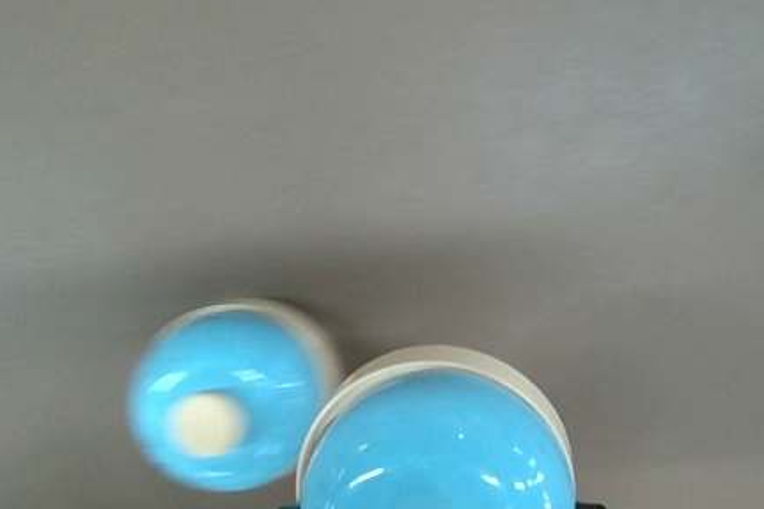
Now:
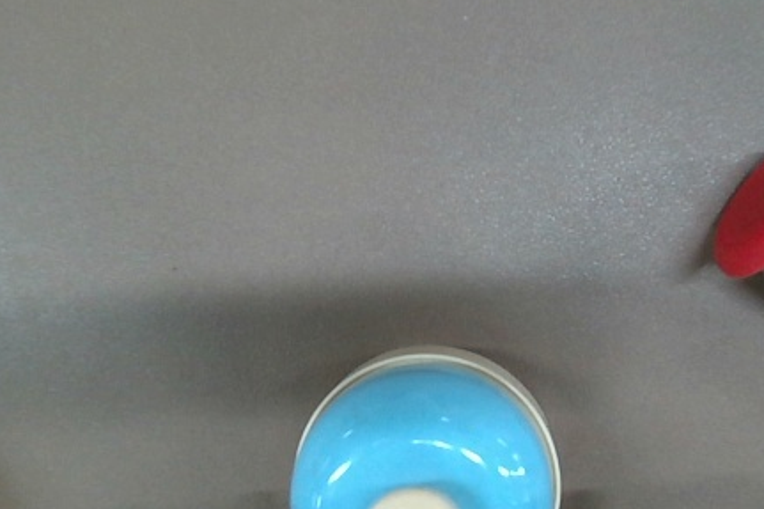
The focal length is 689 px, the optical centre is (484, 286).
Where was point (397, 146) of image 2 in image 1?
[634, 77]
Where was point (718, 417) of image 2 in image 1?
out of view
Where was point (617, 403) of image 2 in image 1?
out of view
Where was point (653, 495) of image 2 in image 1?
out of view
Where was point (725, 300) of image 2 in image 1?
out of view
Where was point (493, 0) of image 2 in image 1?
out of view
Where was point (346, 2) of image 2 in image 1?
out of view
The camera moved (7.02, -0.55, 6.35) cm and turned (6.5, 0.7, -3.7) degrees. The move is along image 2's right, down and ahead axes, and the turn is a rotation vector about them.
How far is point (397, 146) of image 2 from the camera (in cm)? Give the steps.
Match in image 1: (634, 77)
Lens distortion: small
Corrected for the turn = (634, 77) rotated by (-6.5, -0.7, 3.7) degrees = (632, 170)
Parallax in x = 632 - 397 = 235 px
Pixels from centre = 632 - 484 = 148 px
Depth = (focal length · move right - pixels from centre · move ahead) / parallax = (689 · 7.02 - 148 · 6.35) / 235 = (4836.78 - 939.8) / 235 = 3896.98 / 235 = 16.6 cm
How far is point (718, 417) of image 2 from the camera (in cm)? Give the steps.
Match in image 1: out of view, so can't triangulate
Depth by eye ≈ 16.8 cm
